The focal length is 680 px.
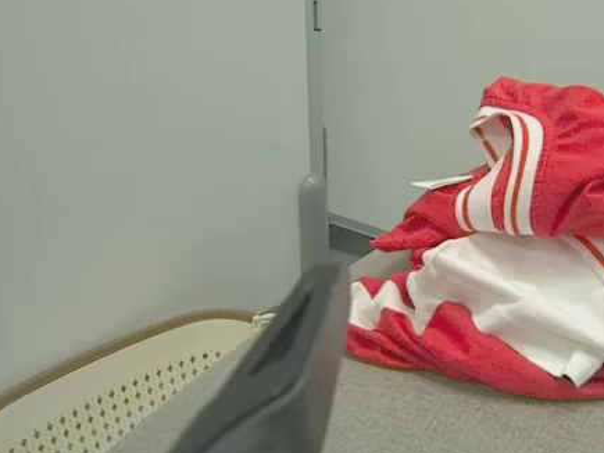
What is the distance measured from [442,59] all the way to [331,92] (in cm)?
20.6

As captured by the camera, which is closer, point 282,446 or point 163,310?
point 282,446

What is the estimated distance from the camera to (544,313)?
1.024ft

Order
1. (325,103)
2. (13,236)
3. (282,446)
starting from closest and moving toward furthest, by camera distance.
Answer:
(282,446) < (13,236) < (325,103)

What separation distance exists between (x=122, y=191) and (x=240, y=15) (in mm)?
217

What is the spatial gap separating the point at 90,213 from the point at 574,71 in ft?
1.926

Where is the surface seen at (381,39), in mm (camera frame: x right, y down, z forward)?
(117, -275, 1008)

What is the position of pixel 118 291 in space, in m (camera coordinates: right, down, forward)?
(-0.181, 0.067, 0.749)

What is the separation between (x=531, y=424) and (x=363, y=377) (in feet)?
0.297

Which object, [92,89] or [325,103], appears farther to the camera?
[325,103]

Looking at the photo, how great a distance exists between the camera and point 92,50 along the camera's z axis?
649 mm

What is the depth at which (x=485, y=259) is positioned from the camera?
1.164ft

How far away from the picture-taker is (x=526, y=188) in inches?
12.93

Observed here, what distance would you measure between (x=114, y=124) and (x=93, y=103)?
0.028 metres

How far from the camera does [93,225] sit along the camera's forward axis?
706 mm

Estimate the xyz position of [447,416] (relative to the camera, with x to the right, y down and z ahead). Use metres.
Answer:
(0.070, 0.092, 0.319)

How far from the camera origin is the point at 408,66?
0.991 meters

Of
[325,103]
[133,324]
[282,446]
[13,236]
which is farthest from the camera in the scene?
[325,103]

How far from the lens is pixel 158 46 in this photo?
0.692m

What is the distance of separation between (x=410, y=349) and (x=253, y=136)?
50.0 cm

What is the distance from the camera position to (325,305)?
97mm

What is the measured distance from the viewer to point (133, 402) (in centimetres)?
77.2

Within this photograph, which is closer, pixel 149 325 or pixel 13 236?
pixel 13 236
